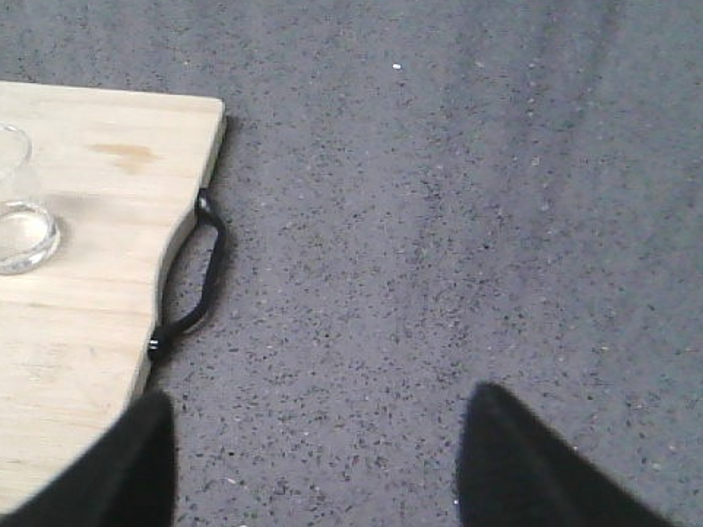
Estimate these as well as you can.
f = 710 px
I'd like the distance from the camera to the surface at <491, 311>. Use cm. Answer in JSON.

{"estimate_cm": 37.4}

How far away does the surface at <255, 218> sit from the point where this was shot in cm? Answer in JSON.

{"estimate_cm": 41.2}

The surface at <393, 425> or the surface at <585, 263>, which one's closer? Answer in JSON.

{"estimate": "surface at <393, 425>"}

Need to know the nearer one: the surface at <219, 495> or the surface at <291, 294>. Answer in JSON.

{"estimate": "surface at <219, 495>"}

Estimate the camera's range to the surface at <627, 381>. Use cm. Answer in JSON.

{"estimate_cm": 34.9}

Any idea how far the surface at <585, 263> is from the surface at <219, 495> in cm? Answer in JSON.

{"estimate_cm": 22.8}

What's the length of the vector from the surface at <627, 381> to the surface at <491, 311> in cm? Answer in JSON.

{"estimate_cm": 7.1}

